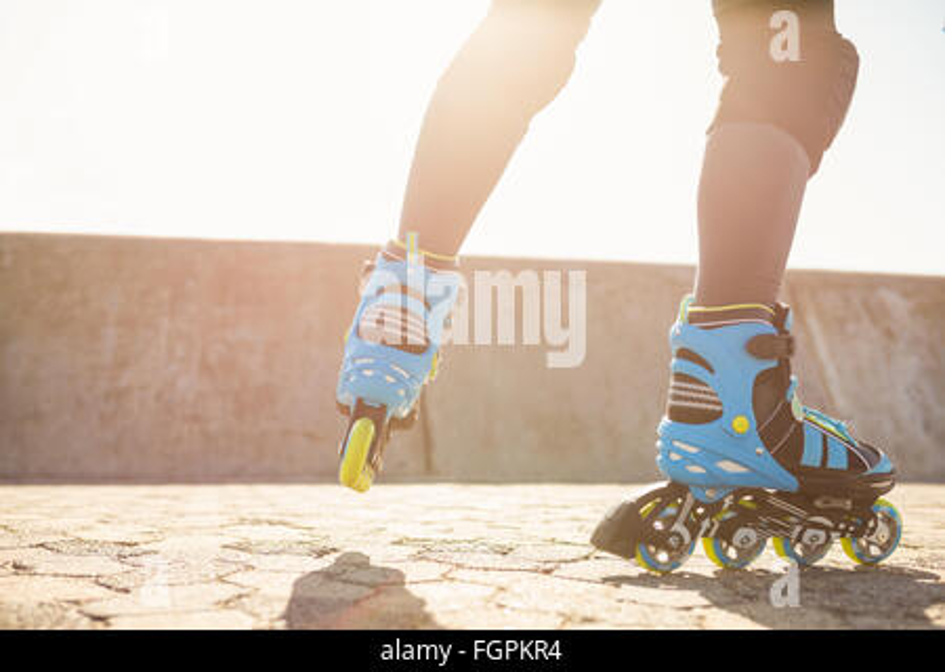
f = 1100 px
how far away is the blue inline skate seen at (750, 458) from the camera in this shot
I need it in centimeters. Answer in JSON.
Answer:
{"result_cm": 113.5}
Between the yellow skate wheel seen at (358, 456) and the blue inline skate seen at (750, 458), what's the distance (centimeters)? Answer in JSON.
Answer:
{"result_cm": 41.3}
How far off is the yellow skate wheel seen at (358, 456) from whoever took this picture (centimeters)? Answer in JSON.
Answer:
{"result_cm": 118.5}
